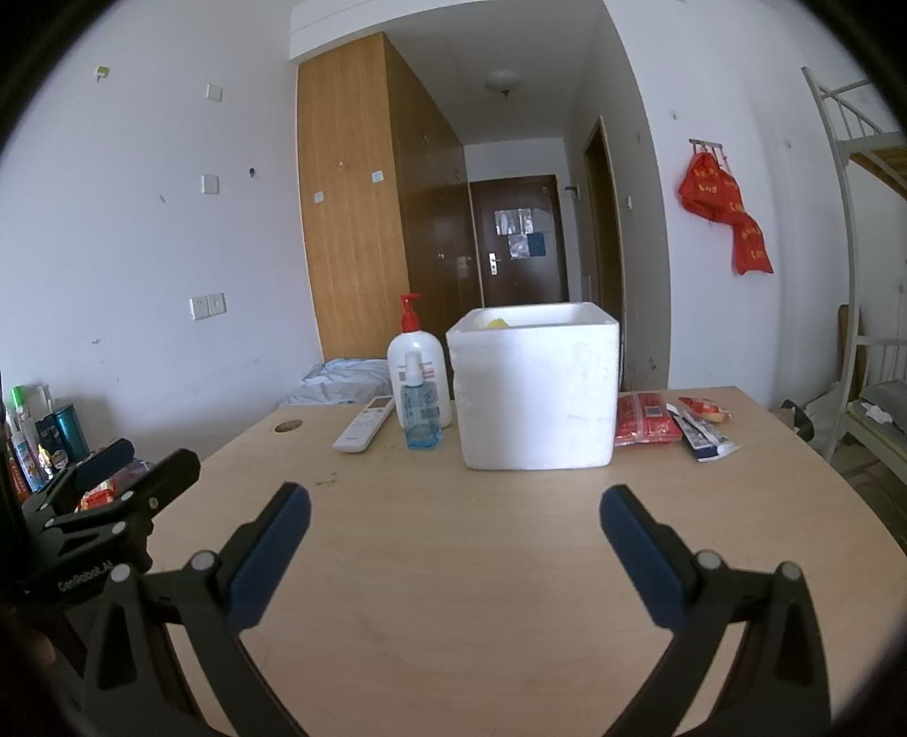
(1) Write the position of the tube relative to the camera as x, y, z, in inches, using the axes x right, y up, z forward.
Solution: (12.5, -2.6, 14.0)
(2) I need the 3D location of the remote in the camera's coordinate frame (x right, y up, z forward). What is it in inches?
Solution: (-5.1, -2.6, 19.5)
